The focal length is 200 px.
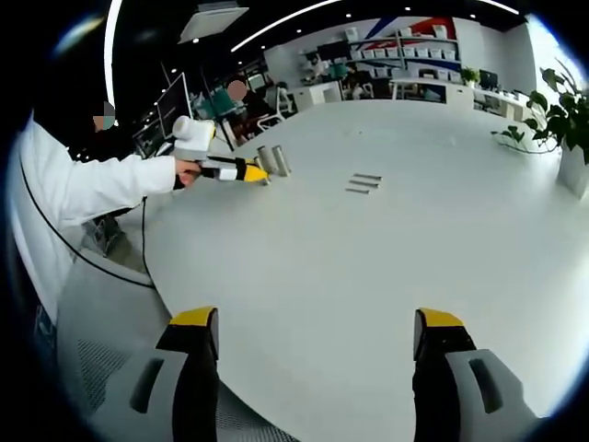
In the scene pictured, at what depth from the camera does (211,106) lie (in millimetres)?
1499

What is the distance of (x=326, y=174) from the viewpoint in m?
0.356

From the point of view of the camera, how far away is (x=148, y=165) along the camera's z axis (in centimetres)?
23.9

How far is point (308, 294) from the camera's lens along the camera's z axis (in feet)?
0.631

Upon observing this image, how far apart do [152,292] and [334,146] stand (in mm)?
506

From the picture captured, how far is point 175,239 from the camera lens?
346mm

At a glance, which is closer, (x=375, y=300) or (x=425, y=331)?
(x=425, y=331)

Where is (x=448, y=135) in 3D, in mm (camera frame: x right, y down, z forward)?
(376, -237, 374)

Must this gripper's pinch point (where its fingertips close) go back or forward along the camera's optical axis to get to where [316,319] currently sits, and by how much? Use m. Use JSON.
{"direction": "forward", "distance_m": 0.044}

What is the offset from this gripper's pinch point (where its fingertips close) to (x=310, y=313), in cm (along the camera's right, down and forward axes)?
(0.0, 2.3, 5.0)

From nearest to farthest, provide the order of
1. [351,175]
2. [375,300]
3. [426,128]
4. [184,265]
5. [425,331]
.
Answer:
1. [425,331]
2. [375,300]
3. [184,265]
4. [351,175]
5. [426,128]

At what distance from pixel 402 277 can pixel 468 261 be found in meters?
0.084

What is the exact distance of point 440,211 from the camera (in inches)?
8.57

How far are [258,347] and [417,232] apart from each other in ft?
0.709

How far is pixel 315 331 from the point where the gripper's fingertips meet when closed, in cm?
5.0

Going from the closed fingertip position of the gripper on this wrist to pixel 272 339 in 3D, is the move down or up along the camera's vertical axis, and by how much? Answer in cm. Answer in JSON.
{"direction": "down", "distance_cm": 4.8}

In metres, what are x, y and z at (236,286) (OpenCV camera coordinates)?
(-0.086, 0.076, 0.222)

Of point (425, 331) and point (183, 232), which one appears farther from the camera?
point (183, 232)

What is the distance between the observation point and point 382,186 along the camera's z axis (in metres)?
0.288

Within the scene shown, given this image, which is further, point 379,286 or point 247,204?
point 247,204

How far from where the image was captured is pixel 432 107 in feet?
2.000

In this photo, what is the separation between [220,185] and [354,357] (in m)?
0.481

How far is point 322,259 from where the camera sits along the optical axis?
221mm

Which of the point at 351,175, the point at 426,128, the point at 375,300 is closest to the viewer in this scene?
the point at 375,300

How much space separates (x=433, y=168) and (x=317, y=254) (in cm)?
26.5

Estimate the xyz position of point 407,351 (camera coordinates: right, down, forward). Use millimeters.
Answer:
(84, 105, 122)

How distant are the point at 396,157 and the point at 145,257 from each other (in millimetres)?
592
